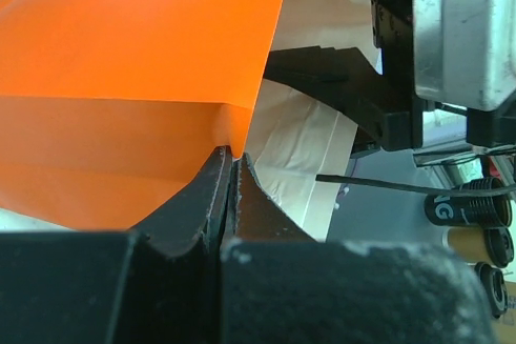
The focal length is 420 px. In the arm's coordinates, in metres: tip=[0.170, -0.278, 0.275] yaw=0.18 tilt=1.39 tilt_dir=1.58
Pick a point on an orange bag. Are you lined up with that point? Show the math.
Orange bag: at (78, 94)
Spot straight below the gripper: (20, 235)
Error right in the image ≈ -0.041 m (as if seen from straight overhead; perspective puts the point's pixel right of the landing spot)
Error up in the image ≈ 0.034 m
Image right, in the arm's axes = (cos(yaw), sin(yaw)) = (cos(0.18), sin(0.18)) = (0.984, 0.179)
Image up, in the arm's axes = (-sin(yaw), cos(yaw)) = (-0.179, 0.984)
Move = error right · image right + error up · image up = -0.041 · (0.984, 0.179) + 0.034 · (-0.179, 0.984) = (-0.046, 0.026) m
Target = tip + move = (0.170, -0.278) + (-0.046, 0.026) = (0.124, -0.252) m
Length of the move = √((-0.046)² + 0.026²) = 0.053 m
Lined up (within 0.02 m)? 0.053 ≥ 0.02, so no
